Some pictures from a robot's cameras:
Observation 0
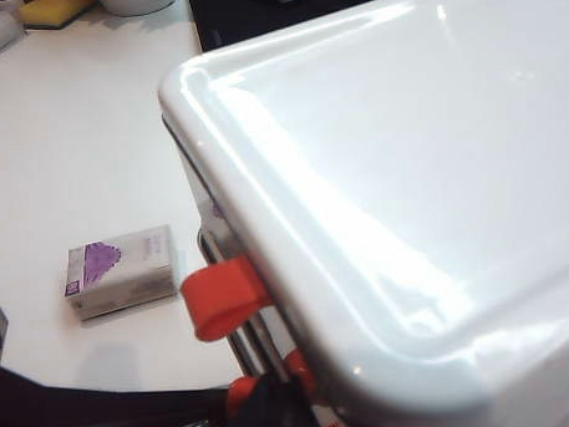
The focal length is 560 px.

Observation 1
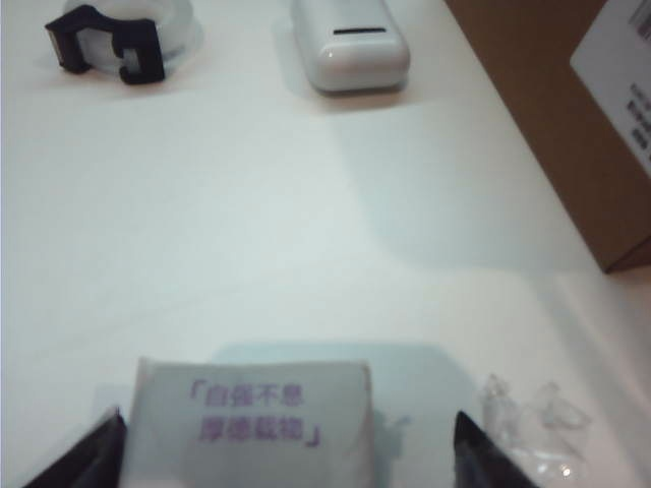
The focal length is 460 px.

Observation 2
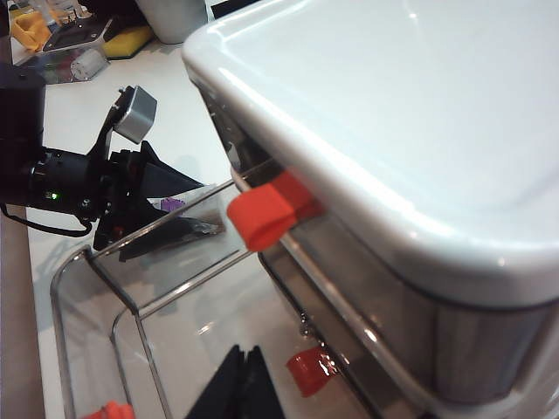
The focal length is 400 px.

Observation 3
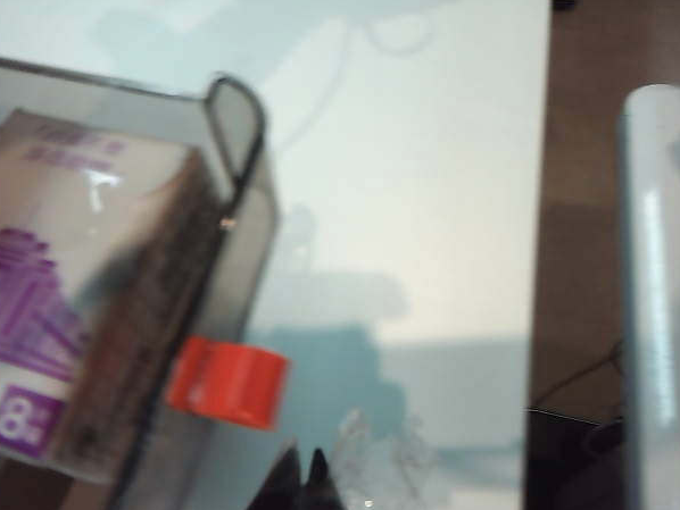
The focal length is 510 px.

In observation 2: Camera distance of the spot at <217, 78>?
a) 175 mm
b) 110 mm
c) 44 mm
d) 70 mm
b
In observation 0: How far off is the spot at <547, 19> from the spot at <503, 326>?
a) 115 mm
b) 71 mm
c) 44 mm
a
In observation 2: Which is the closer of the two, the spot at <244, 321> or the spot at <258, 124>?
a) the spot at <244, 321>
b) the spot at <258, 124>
b
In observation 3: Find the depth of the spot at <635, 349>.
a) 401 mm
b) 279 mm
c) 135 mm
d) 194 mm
b
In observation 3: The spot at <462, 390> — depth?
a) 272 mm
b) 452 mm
a
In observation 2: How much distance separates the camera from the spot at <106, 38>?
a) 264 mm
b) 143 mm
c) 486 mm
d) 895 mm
d
